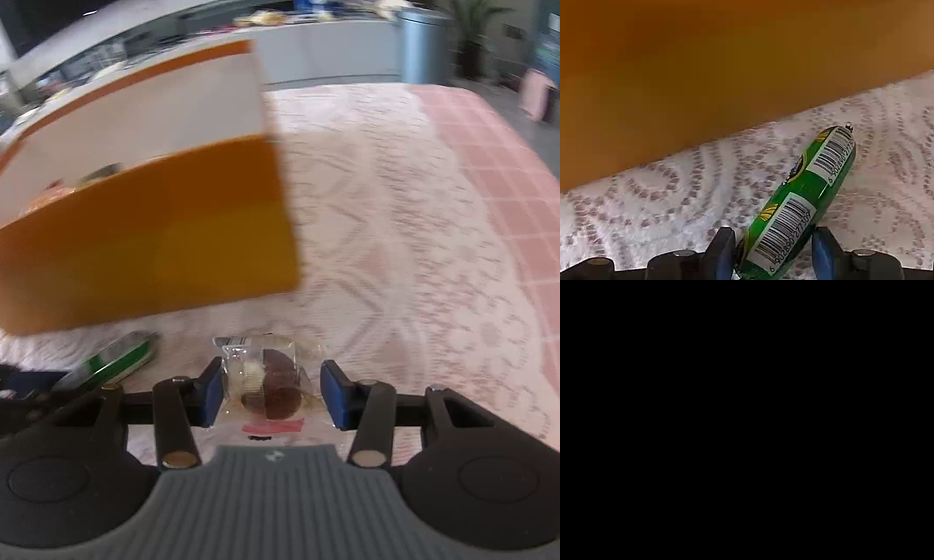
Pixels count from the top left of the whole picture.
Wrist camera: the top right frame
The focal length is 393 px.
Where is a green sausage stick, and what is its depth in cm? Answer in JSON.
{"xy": [803, 203], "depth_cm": 15.6}
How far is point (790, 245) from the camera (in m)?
0.15
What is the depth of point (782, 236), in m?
0.14
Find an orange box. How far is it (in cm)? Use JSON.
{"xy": [698, 56], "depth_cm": 12.3}
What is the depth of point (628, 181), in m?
0.17
